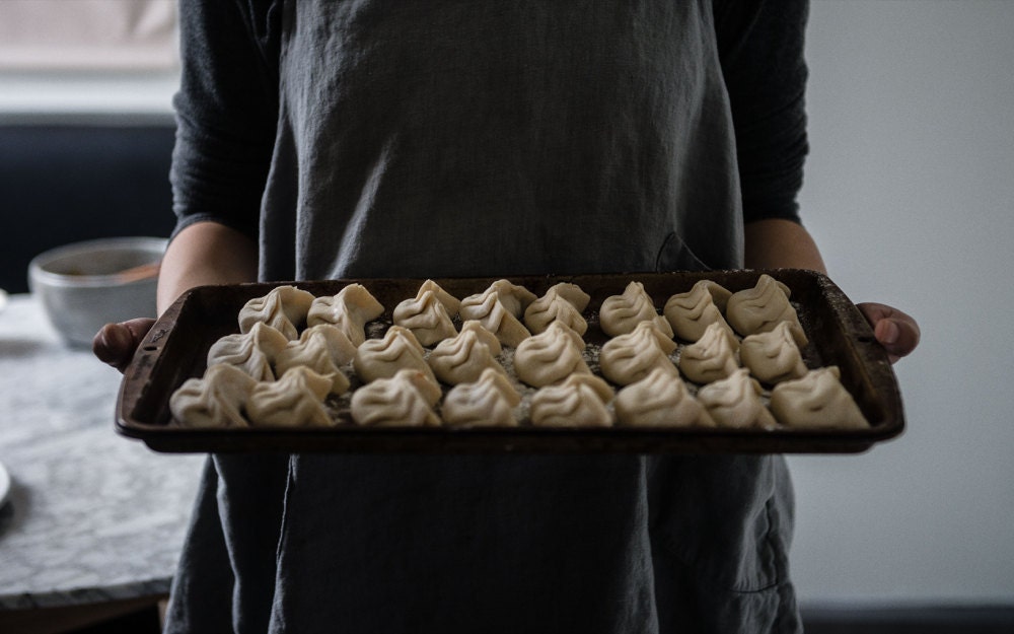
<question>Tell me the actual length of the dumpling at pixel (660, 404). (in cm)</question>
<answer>5.4cm end to end.</answer>
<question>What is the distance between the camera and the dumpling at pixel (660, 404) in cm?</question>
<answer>71.5cm.</answer>
